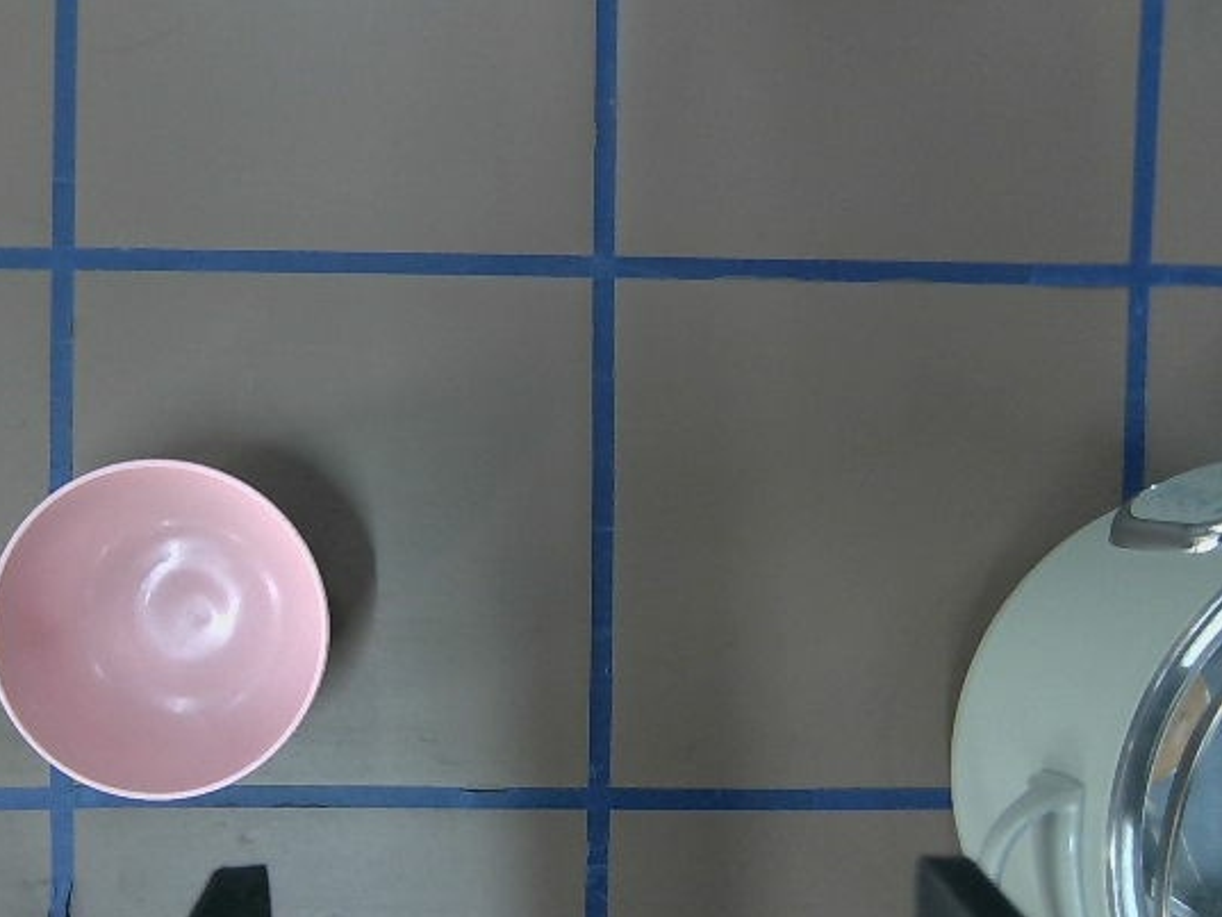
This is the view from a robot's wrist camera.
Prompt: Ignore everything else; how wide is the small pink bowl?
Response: I'd say 5.3 inches.

